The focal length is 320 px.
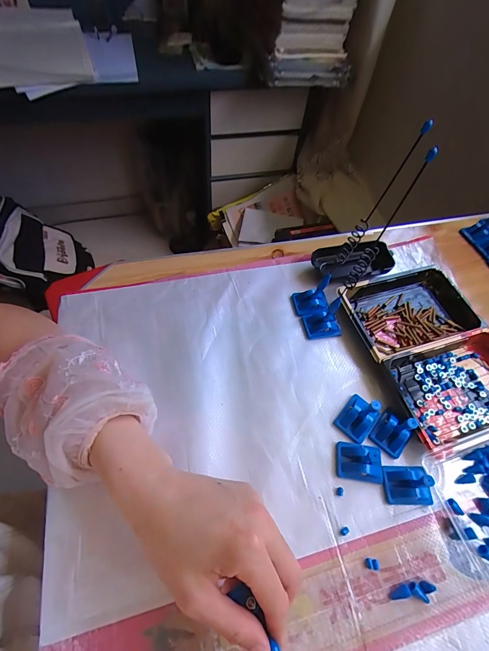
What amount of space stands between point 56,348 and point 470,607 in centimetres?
41.7

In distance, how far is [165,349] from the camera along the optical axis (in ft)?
1.21

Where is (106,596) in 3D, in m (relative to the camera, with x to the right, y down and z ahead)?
(-0.110, 0.216, 0.254)

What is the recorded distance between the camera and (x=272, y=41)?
850 mm

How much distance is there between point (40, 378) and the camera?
27.2 cm

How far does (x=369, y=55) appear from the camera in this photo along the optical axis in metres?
0.89

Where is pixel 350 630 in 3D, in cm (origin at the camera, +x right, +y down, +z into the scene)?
(8.5, 24.4, 25.4)

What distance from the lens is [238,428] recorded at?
0.33 meters

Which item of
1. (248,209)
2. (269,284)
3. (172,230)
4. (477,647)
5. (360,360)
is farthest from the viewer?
(172,230)

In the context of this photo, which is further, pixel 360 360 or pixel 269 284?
pixel 269 284

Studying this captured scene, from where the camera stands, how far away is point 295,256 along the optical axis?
469mm

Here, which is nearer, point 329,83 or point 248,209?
point 329,83

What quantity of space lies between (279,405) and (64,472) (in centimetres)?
20.7

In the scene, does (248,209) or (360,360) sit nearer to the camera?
(360,360)

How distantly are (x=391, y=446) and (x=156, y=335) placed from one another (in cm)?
28.5

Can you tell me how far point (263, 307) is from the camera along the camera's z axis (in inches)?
16.29

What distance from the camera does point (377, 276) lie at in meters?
0.44

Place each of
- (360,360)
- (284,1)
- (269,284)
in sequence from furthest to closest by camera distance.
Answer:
(284,1) → (269,284) → (360,360)

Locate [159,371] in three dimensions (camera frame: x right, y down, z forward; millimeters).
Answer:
(-94, 52, 354)

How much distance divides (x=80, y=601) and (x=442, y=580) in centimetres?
30.3

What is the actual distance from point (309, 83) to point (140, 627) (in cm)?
118.6

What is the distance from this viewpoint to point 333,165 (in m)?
1.12

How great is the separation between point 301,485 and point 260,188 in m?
1.12
